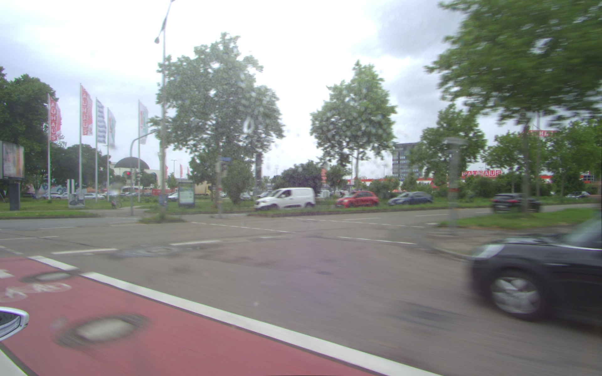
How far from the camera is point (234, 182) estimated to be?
35422mm

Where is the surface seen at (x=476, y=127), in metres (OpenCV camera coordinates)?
(21.78, -7.84, 38.21)

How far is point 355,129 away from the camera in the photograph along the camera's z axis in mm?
29211

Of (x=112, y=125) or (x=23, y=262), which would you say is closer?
(x=23, y=262)

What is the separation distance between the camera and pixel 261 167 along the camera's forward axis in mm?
27453

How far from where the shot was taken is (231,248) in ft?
28.5

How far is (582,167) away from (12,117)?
90938 millimetres

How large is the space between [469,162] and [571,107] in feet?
95.8

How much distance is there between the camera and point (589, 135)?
50548mm

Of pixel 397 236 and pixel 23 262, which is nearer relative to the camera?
pixel 23 262

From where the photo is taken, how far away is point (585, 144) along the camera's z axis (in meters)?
50.8

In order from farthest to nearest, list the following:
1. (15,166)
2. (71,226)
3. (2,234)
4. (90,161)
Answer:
1. (90,161)
2. (15,166)
3. (71,226)
4. (2,234)

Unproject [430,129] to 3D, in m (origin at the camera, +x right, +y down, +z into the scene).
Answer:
(17.51, -8.37, 41.93)

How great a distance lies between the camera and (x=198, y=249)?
8499 millimetres

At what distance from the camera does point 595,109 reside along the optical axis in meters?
14.1

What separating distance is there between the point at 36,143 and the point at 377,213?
164 ft

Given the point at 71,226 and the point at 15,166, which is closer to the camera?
the point at 71,226

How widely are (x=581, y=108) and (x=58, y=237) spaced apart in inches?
864

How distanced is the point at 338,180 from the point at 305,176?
29496mm

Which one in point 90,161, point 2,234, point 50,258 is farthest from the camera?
point 90,161

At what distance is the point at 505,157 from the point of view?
45.8 m

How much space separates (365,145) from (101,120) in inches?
1198

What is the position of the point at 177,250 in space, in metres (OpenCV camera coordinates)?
(-3.35, 1.48, 8.29)
